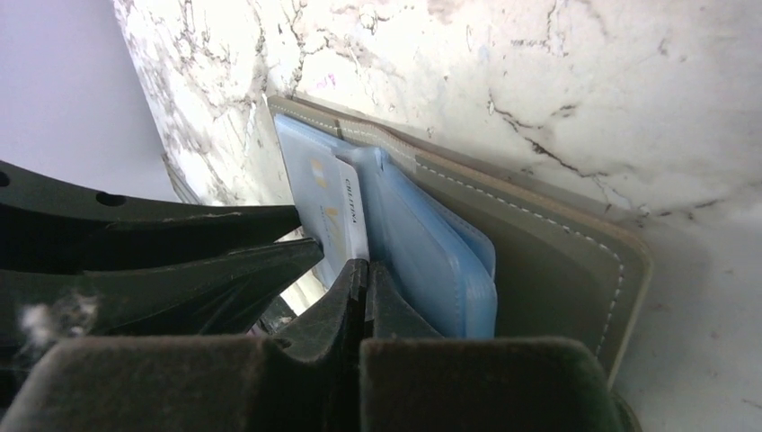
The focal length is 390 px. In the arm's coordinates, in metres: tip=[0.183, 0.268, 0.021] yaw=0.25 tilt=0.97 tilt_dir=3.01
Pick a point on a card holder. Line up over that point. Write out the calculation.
Card holder: at (421, 238)
Spot straight below the gripper: (388, 258)
Error right in the image ~ 0.034 m
Error up in the image ~ 0.035 m
Image right, in the arm's axes = (cos(yaw), sin(yaw)) = (cos(0.25), sin(0.25)) = (0.969, 0.247)
Image up, in the arm's axes = (-sin(yaw), cos(yaw)) = (-0.247, 0.969)
Move = error right * image right + error up * image up = 0.034 * (0.969, 0.247) + 0.035 * (-0.247, 0.969) = (0.024, 0.042) m
New position = tip + move = (0.183, 0.268) + (0.024, 0.042) = (0.207, 0.310) m
Distance to move = sqrt(0.024**2 + 0.042**2) = 0.048 m
Lined up before moving (within 0.02 m)? 0.048 >= 0.02, so no
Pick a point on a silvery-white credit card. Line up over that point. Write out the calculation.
Silvery-white credit card: at (323, 180)
Spot straight below the gripper: (388, 258)
Error right in the image ~ -0.026 m
Error up in the image ~ 0.028 m
Image right, in the arm's axes = (cos(yaw), sin(yaw)) = (cos(0.25), sin(0.25)) = (0.969, 0.247)
Image up, in the arm's axes = (-sin(yaw), cos(yaw)) = (-0.247, 0.969)
Move = error right * image right + error up * image up = -0.026 * (0.969, 0.247) + 0.028 * (-0.247, 0.969) = (-0.032, 0.021) m
New position = tip + move = (0.183, 0.268) + (-0.032, 0.021) = (0.151, 0.289) m
Distance to move = sqrt((-0.032)**2 + 0.021**2) = 0.038 m
Lined up before moving (within 0.02 m)? 0.038 >= 0.02, so no
